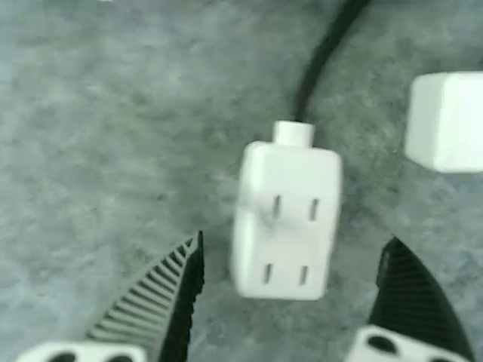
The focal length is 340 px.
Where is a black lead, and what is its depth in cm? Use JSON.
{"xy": [324, 59], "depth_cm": 11.5}
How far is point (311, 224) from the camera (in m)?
0.111
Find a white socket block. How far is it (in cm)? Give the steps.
Location: (284, 219)
Edges: (274, 298), (300, 123)
Apparent size = √((300 - 274)² + (298 - 123)²) = 177 px
Physical size ≈ 5.9 cm
Depth = focal length × physical size / apparent size = 340 × 5.9 / 177 = 11.3 cm
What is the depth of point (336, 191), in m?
0.111
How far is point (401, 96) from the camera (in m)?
0.123
